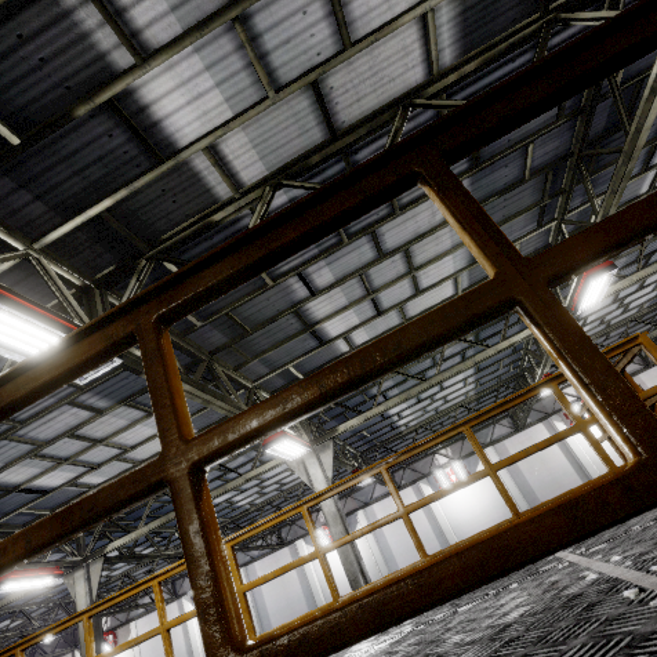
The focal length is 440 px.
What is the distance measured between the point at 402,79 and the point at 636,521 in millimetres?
5069

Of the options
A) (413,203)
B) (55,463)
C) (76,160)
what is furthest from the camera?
(55,463)

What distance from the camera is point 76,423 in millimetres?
8655

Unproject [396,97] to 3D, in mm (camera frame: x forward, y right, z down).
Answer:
(5565, 843, -2872)

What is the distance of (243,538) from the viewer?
497cm

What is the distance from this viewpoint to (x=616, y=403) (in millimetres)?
910

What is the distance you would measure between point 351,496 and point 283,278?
21.5m

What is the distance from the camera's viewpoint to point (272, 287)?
24.7 ft

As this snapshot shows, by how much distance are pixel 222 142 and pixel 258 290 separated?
278 cm

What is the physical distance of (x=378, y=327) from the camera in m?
10.4

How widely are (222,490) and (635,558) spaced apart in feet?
39.1

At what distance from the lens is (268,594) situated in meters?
25.1

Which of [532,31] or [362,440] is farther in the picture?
[362,440]

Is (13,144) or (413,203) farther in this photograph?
(413,203)

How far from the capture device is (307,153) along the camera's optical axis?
569 centimetres

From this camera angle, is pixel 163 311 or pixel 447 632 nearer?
pixel 163 311

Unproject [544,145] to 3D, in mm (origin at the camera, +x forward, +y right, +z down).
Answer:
(7430, 3571, -3024)

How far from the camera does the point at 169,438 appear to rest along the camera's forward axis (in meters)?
1.20

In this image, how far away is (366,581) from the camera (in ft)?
33.4

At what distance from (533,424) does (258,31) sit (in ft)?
81.6

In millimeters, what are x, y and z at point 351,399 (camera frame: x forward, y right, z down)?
(13556, 685, 2197)

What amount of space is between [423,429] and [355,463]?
15.9ft

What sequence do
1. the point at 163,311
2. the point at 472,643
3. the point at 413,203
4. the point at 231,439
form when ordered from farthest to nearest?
the point at 413,203, the point at 472,643, the point at 163,311, the point at 231,439
